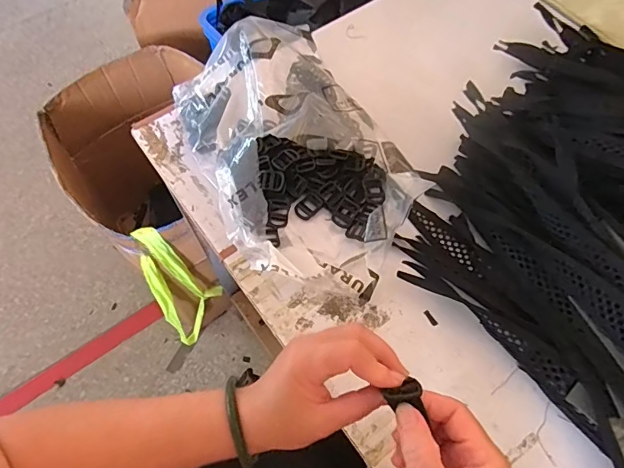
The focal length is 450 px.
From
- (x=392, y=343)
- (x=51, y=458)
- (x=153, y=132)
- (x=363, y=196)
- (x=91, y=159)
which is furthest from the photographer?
(x=91, y=159)

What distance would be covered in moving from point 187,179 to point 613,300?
0.50 metres

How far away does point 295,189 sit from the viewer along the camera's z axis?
1.883 feet

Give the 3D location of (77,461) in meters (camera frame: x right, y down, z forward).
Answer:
(-0.166, 0.162, 0.316)

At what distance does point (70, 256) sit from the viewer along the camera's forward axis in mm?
1386

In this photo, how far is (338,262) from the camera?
1.739ft

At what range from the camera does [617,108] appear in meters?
0.50

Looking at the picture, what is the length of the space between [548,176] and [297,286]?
0.29 m

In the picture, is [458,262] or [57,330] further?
[57,330]

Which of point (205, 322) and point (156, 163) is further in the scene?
point (205, 322)

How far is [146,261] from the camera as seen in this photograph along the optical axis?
895 mm

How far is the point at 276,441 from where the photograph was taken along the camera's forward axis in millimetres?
324

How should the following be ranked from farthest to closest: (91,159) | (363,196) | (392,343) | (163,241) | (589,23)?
(91,159)
(163,241)
(589,23)
(363,196)
(392,343)

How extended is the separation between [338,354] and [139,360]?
42.65 inches

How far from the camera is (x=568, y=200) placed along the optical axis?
17.34 inches

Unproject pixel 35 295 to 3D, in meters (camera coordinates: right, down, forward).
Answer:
(-0.830, 0.183, 1.327)

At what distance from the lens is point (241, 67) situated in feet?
1.88

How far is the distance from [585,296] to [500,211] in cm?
13.0

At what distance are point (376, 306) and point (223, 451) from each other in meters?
0.23

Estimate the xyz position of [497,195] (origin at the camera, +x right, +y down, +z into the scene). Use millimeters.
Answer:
(219, -46, 529)

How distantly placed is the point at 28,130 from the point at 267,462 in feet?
5.27

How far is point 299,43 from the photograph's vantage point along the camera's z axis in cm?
67.1

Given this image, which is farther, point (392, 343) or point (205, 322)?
point (205, 322)
